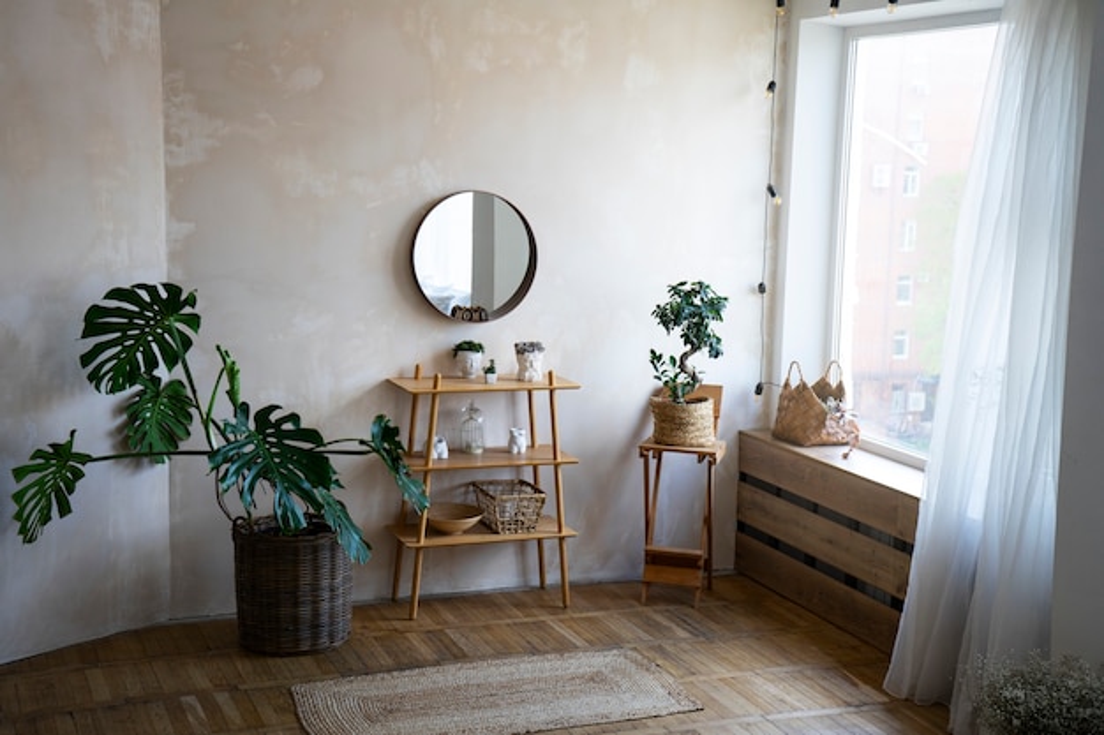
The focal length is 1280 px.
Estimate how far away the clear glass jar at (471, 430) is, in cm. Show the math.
Edge pixels: (471, 400), (473, 454)
Actual size ≈ 21.1 cm
Size in the image = √((473 − 471)² + (454 − 400)²) = 54 px
Distance from the camera = focal length × actual size / size in the image = 1280 × 21.1 / 54 = 500.1 cm
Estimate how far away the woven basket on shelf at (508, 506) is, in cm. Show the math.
Edge pixels: (475, 499), (546, 499)
Actual size ≈ 27.3 cm
Size in the image = 546 − 475 = 71 px
Distance from the camera = focal length × actual size / size in the image = 1280 × 27.3 / 71 = 492.2 cm
